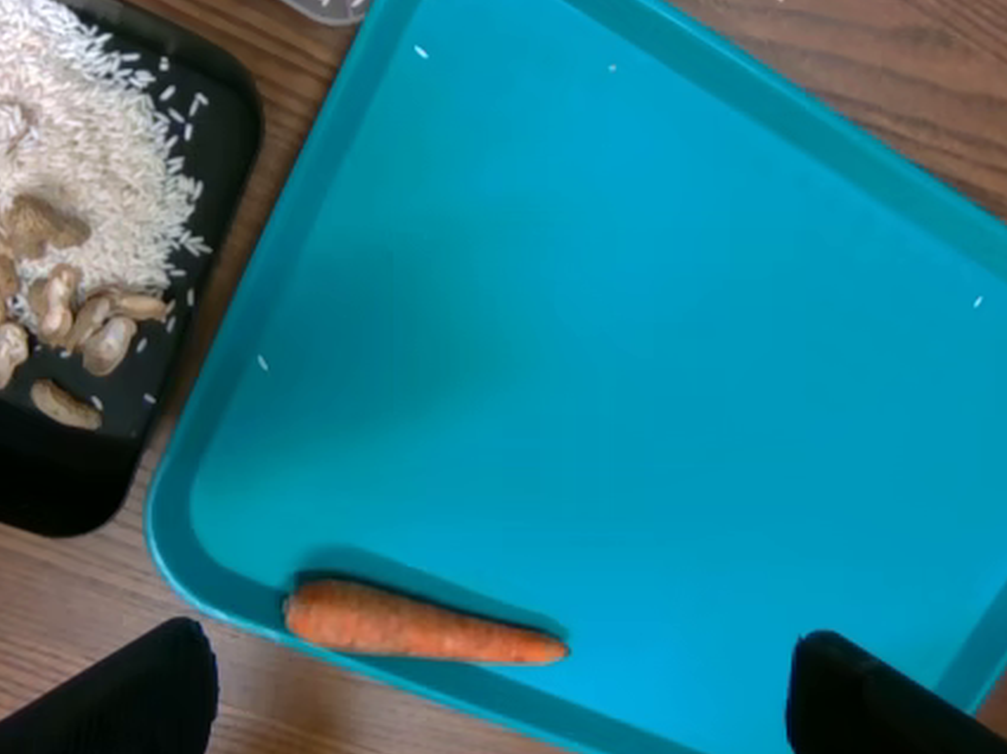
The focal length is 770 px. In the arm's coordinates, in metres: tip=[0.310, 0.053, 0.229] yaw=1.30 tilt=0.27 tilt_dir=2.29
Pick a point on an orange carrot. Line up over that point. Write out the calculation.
Orange carrot: pixel (347, 615)
Where the gripper would land: (419, 338)
Offset right in the image ≈ -0.033 m
Offset up in the image ≈ -0.114 m
Image right, in the arm's axes = (cos(yaw), sin(yaw)) = (cos(1.30), sin(1.30)) = (0.267, 0.964)
Image up, in the arm's axes = (-sin(yaw), cos(yaw)) = (-0.964, 0.267)
Move = offset right × image right + offset up × image up = -0.033 × (0.267, 0.964) + (-0.114) × (-0.964, 0.267) = (0.101, -0.062) m
New position = tip + move = (0.310, 0.053) + (0.101, -0.062) = (0.411, -0.009) m
Length of the move = √(0.101² + (-0.062)²) = 0.119 m
Lined up already (within 0.02 m)? 0.119 ≥ 0.02, so no
